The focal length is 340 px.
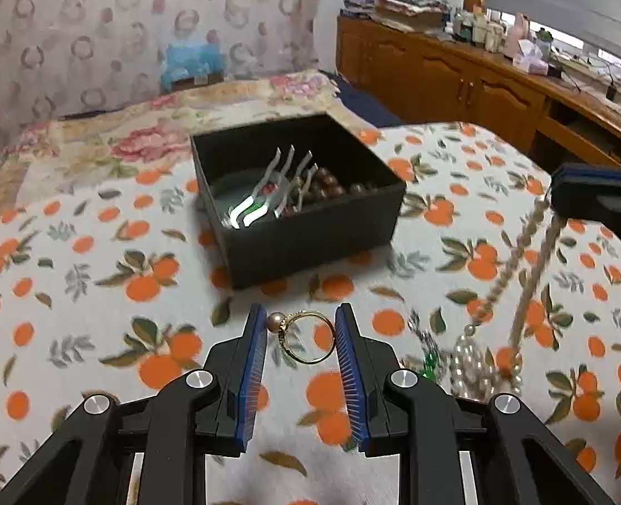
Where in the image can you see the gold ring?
[306,341]

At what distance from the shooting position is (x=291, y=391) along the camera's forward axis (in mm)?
180

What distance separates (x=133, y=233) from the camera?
0.258 meters

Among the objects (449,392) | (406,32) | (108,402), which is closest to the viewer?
(108,402)

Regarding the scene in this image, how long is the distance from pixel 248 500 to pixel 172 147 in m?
0.988

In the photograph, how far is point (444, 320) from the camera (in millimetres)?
217

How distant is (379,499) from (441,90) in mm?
1677

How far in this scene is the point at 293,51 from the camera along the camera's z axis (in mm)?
1903

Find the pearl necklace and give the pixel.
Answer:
(469, 362)

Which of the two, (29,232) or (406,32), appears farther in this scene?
(406,32)

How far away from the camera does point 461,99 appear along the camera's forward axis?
4.400 ft

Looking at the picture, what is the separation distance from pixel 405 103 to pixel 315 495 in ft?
6.180

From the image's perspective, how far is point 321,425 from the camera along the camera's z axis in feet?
0.547

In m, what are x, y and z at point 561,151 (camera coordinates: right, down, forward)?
(1.002, -0.376, 1.048)

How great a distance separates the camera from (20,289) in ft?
0.670

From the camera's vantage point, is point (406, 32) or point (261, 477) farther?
point (406, 32)

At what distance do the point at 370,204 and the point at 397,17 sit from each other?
1.811m

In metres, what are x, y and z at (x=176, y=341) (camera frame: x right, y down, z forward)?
(-0.082, 0.056, 0.195)

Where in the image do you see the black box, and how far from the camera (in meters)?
[303,234], 0.214 meters

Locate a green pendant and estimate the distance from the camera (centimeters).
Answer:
[426, 365], 19.2 centimeters

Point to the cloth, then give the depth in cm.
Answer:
(80,273), 22.4 cm

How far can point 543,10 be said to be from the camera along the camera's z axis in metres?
1.083
